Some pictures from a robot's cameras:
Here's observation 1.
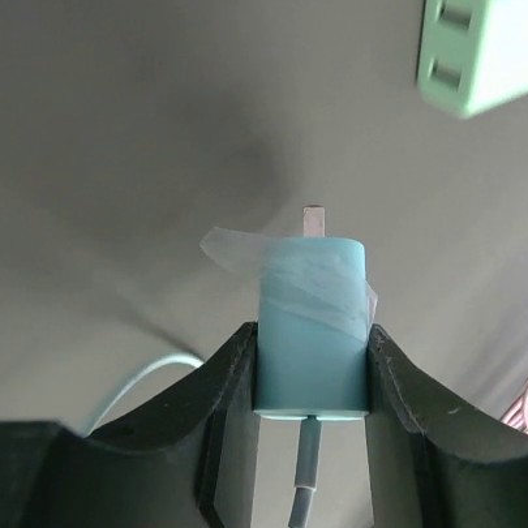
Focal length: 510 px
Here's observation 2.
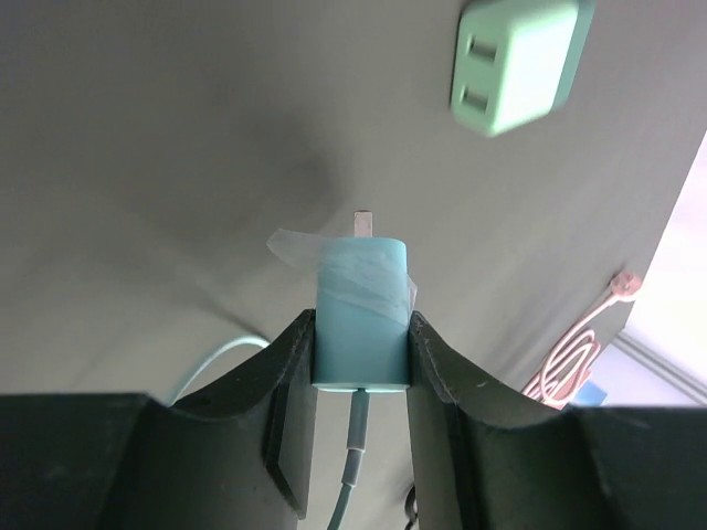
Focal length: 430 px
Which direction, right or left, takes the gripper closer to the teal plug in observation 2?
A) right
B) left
A) right
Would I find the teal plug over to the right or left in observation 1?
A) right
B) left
A) right
